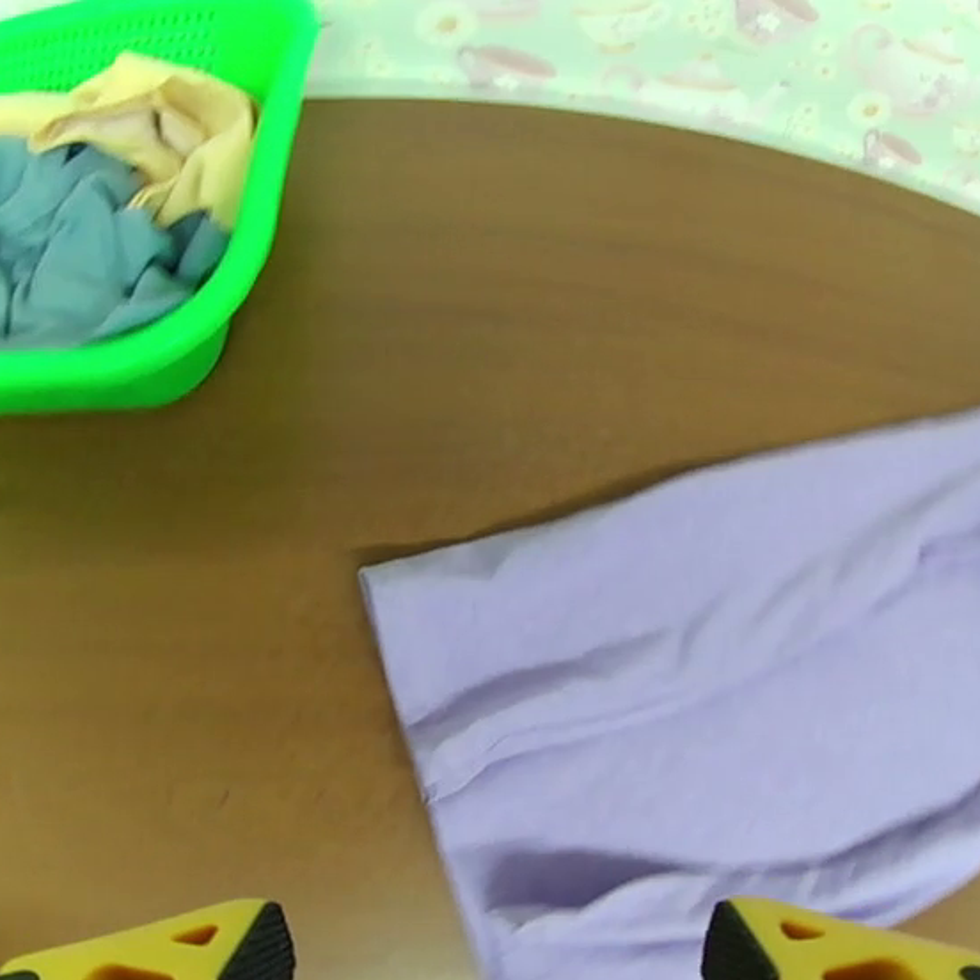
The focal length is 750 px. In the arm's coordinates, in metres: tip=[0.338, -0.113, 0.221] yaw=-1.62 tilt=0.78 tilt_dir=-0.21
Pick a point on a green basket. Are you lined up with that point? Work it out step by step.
Green basket: pixel (98, 379)
Where the gripper would land if it went straight down: (426, 827)
Error right in the image ≈ -0.126 m
Error up in the image ≈ 0.143 m
Image right, in the arm's axes = (cos(yaw), sin(yaw)) = (cos(-1.62), sin(-1.62)) = (-0.049, -0.999)
Image up, in the arm's axes = (-sin(yaw), cos(yaw)) = (0.999, -0.049)
Move = error right × image right + error up × image up = -0.126 × (-0.049, -0.999) + 0.143 × (0.999, -0.049) = (0.149, 0.119) m
Goal = tip + move = (0.338, -0.113) + (0.149, 0.119) = (0.487, 0.006) m
Distance to move = √(0.149² + 0.119²) = 0.191 m
Lined up (within 0.02 m)? 0.191 ≥ 0.02, so no
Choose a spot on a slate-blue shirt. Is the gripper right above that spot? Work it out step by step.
Slate-blue shirt: pixel (11, 249)
Where the gripper would land if it went straight down: (426, 827)
Error right in the image ≈ -0.232 m
Error up in the image ≈ 0.254 m
Image right, in the arm's axes = (cos(yaw), sin(yaw)) = (cos(-1.62), sin(-1.62)) = (-0.049, -0.999)
Image up, in the arm's axes = (-sin(yaw), cos(yaw)) = (0.999, -0.049)
Move = error right × image right + error up × image up = -0.232 × (-0.049, -0.999) + 0.254 × (0.999, -0.049) = (0.265, 0.219) m
Goal = tip + move = (0.338, -0.113) + (0.265, 0.219) = (0.603, 0.106) m
Distance to move = √(0.265² + 0.219²) = 0.344 m
Lined up (within 0.02 m)? 0.344 ≥ 0.02, so no
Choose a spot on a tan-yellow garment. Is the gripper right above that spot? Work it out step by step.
Tan-yellow garment: pixel (169, 125)
Where the gripper would land if it went straight down: (426, 827)
Error right in the image ≈ -0.153 m
Error up in the image ≈ 0.317 m
Image right, in the arm's axes = (cos(yaw), sin(yaw)) = (cos(-1.62), sin(-1.62)) = (-0.049, -0.999)
Image up, in the arm's axes = (-sin(yaw), cos(yaw)) = (0.999, -0.049)
Move = error right × image right + error up × image up = -0.153 × (-0.049, -0.999) + 0.317 × (0.999, -0.049) = (0.324, 0.137) m
Goal = tip + move = (0.338, -0.113) + (0.324, 0.137) = (0.662, 0.024) m
Distance to move = √(0.324² + 0.137²) = 0.352 m
Lined up (within 0.02 m)? 0.352 ≥ 0.02, so no
